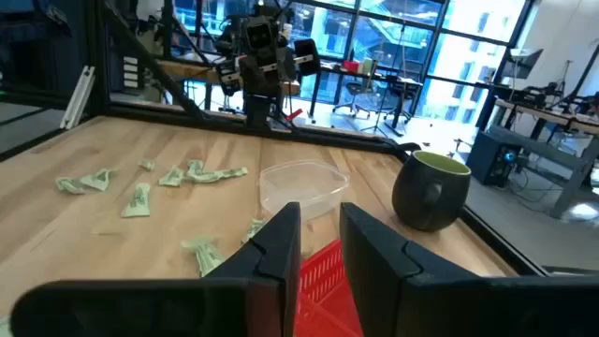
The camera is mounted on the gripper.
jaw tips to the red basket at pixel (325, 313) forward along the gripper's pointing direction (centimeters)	8.0
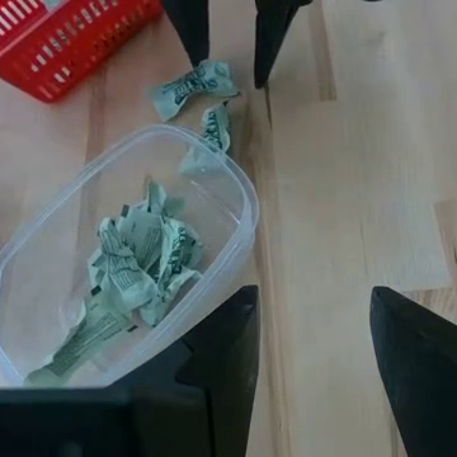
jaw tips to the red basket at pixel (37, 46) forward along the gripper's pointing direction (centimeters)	19.1
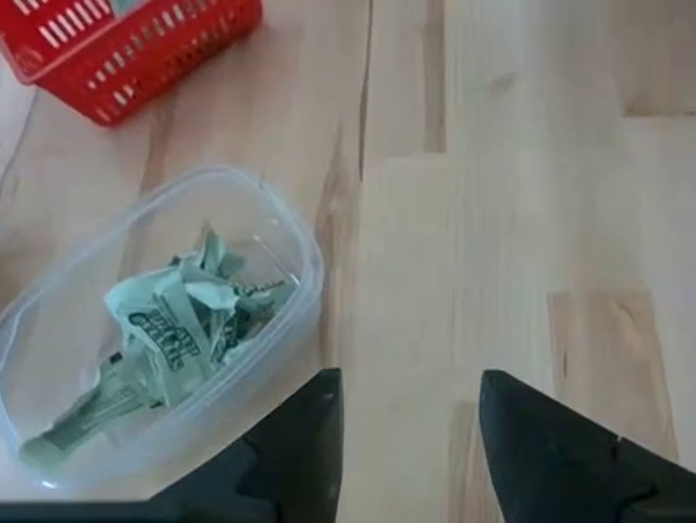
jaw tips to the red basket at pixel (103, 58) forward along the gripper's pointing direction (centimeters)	22.0
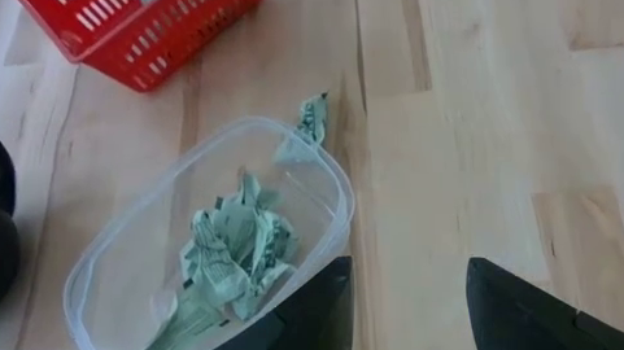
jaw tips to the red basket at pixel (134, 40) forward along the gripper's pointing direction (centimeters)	19.4
